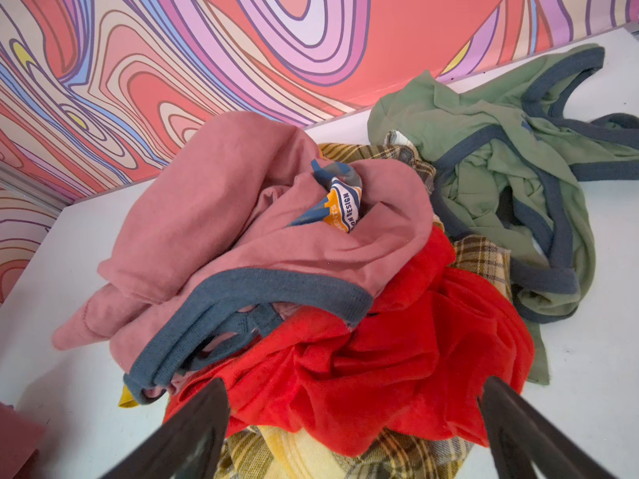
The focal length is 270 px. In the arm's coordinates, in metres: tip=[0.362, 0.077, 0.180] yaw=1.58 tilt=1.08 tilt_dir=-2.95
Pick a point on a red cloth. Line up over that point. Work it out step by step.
Red cloth: at (397, 352)
Spot straight below the gripper: (390, 404)
Gap right in the image ≈ 0.007 m
Gap up in the image ≈ 0.026 m
Image right, in the arm's axes = (cos(yaw), sin(yaw)) = (cos(1.58), sin(1.58)) = (-0.009, 1.000)
Image up, in the arm's axes = (-sin(yaw), cos(yaw)) = (-1.000, -0.009)
Move = gap right × image right + gap up × image up = 0.007 × (-0.009, 1.000) + 0.026 × (-1.000, -0.009) = (-0.026, 0.007) m
Target = tip + move = (0.362, 0.077) + (-0.026, 0.007) = (0.336, 0.084) m
Distance to move = √((-0.026)² + 0.007²) = 0.027 m
Lined up before moving (within 0.02 m)? 0.027 ≥ 0.02, so no
